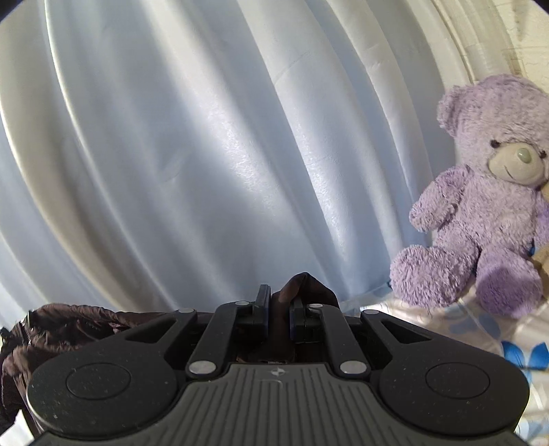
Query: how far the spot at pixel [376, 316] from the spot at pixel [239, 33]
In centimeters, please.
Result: 39.9 cm.
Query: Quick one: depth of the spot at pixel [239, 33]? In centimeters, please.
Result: 29.2 cm.
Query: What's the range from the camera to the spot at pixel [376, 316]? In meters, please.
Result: 0.082 m.
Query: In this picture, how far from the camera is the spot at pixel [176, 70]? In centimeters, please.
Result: 30.7 cm.
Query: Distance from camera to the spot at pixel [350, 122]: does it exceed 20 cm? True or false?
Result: True.
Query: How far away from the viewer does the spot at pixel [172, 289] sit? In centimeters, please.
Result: 46.1 cm.
